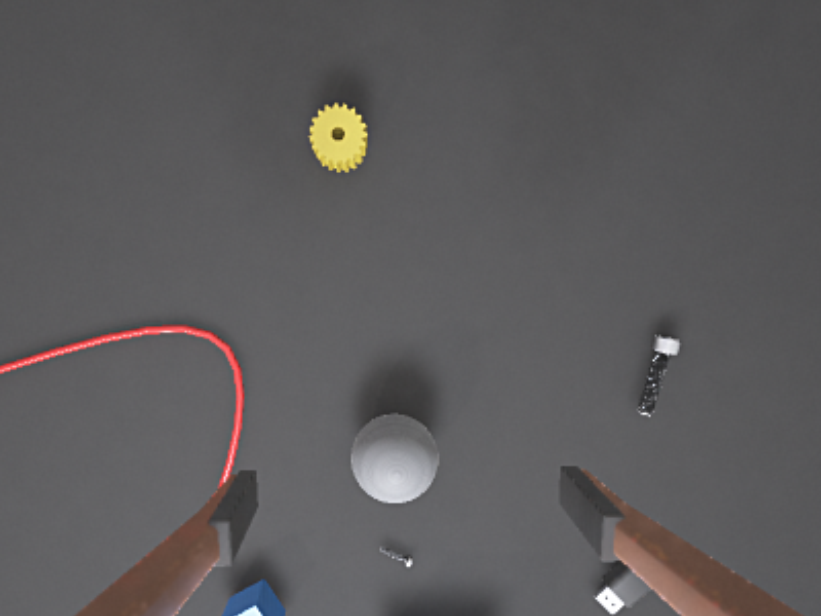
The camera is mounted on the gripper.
what's the forward distance to the bolt at <657, 372> from the fingertips along the approach axis
=> Only counting the approach direction, the bolt at <657, 372> is forward of the fingertip plane by 10.3 cm.
Where does the gear sit, left or right, with respect to the gripper?
=> The side of the gripper that the gear is on is the left.
Which direction, left or right, aligns the end effector with the bolt at <657, 372>?
=> The side of the gripper that the bolt at <657, 372> is on is the right.
Which gripper-frame move puts the fingers right at the plug?
=> The TCP reaches the plug after a tool-frame translation of 12.3 cm to the right, 10.6 cm down and 9.9 cm forward.
Gripper-to-pixel <290, 224> alignment offset, please.
=> Depth aside, aligning with pixel <290, 224> needs a move of 5.3 cm to the left and 8.7 cm up.
